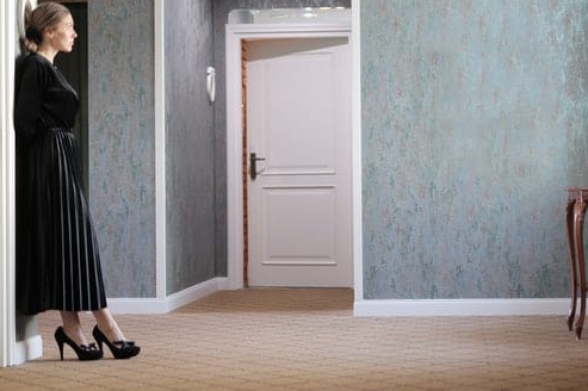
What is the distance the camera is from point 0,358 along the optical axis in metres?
4.86

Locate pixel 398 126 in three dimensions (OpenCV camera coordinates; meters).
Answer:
(0.66, -0.43, 6.87)

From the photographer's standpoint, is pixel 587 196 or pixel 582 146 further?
pixel 582 146

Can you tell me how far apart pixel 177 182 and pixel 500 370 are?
3.57m

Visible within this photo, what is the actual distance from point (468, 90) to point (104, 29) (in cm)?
246

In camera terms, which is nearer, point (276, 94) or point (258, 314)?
point (258, 314)

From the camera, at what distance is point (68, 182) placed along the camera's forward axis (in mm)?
5000

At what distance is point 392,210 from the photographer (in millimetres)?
6885

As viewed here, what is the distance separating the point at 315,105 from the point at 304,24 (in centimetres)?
68

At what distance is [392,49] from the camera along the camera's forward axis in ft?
22.5

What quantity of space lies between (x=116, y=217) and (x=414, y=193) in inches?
78.5

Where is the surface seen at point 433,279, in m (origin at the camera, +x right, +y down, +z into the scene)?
(0.88, 0.53, 6.86)

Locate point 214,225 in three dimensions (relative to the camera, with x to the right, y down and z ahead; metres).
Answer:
(-0.64, 0.24, 8.87)

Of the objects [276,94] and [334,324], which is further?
[276,94]

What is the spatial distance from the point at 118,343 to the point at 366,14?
2842 millimetres

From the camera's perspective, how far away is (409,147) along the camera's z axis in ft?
22.5

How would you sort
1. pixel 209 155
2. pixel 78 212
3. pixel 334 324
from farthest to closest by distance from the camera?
1. pixel 209 155
2. pixel 334 324
3. pixel 78 212

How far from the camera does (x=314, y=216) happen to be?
356 inches

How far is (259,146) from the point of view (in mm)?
9128

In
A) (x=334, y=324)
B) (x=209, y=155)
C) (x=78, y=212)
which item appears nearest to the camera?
(x=78, y=212)

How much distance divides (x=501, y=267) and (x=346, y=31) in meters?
2.84

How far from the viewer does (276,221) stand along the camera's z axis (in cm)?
908

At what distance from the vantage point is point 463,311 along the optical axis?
682 cm
